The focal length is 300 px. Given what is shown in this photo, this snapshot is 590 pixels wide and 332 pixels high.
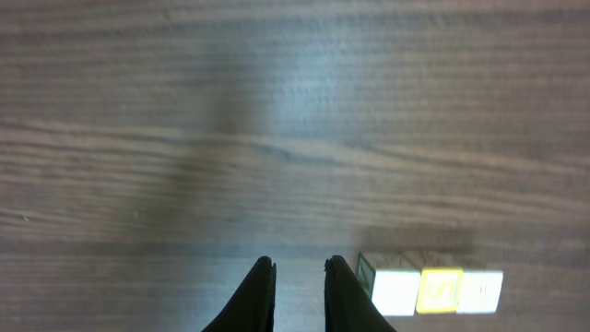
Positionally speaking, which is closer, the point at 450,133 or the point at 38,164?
the point at 38,164

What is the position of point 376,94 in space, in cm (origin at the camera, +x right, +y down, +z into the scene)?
(5.3, -4.7, 19.6)

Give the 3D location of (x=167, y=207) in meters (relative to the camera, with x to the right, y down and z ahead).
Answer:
(-0.081, 0.026, 0.188)

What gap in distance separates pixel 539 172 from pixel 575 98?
0.194 feet

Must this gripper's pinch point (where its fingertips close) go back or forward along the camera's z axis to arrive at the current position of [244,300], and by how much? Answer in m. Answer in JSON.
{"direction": "back", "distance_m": 0.029}

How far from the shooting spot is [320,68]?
0.188 metres

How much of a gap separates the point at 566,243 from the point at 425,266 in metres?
0.139

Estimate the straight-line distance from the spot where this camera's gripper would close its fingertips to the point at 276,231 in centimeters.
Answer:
10.7

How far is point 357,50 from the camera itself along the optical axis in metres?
0.189

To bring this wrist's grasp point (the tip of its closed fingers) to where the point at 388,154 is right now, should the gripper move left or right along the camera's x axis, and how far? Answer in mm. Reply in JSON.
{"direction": "right", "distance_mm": 64}

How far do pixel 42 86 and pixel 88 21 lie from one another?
45mm

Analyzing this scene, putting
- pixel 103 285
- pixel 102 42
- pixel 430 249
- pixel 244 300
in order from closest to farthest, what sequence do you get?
pixel 244 300
pixel 102 42
pixel 103 285
pixel 430 249

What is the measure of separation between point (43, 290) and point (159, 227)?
8.1 cm

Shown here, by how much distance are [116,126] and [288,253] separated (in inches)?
5.26

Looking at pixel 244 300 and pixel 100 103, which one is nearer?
pixel 244 300

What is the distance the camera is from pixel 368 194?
206 millimetres

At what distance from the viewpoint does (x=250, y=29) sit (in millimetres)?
178

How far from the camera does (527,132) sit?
0.217 m

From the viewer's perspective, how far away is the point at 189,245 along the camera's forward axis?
0.194 m

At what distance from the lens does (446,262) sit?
8.17 inches

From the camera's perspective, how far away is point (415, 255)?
0.212 metres

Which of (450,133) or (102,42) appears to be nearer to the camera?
(102,42)

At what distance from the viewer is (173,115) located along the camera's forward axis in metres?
0.180

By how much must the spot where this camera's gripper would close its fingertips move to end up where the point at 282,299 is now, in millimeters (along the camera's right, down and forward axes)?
(-8, 59, 115)

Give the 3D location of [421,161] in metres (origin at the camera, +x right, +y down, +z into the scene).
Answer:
(0.088, -0.004, 0.208)

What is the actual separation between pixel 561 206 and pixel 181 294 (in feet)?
0.957

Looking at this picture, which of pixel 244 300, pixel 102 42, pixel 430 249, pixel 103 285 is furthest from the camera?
pixel 430 249
